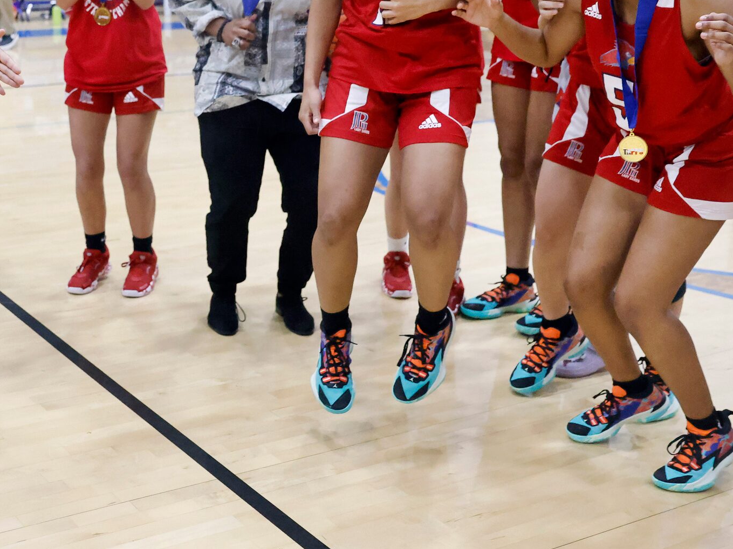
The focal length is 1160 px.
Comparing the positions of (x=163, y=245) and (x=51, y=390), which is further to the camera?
(x=163, y=245)

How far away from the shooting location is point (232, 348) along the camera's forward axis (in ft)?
13.5

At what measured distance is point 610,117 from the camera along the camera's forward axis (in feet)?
11.2

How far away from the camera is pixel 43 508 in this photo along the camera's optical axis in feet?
9.62

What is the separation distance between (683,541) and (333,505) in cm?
86

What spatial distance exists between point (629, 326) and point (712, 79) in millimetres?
670

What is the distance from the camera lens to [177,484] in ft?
10.1

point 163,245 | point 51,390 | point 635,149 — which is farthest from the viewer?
point 163,245

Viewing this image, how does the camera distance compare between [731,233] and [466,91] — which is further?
[731,233]

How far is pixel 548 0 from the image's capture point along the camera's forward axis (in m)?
3.13

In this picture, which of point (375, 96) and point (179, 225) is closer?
point (375, 96)

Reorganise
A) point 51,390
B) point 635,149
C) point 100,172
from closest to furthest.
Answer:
point 635,149, point 51,390, point 100,172

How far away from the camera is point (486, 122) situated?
8511mm

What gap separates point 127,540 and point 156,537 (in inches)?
2.8

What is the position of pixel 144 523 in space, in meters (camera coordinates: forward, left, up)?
(2.89, 0.55, -0.62)

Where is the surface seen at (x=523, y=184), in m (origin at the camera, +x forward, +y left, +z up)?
(4.29, -0.56, 0.33)

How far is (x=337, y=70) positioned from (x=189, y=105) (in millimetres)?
5268

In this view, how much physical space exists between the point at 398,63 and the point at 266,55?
0.72m

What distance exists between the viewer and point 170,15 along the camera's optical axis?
523 inches

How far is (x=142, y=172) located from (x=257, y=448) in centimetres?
150

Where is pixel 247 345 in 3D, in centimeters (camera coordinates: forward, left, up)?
(415, 43, -25)

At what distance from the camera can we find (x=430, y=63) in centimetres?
337

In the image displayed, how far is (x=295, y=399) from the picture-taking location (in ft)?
12.1
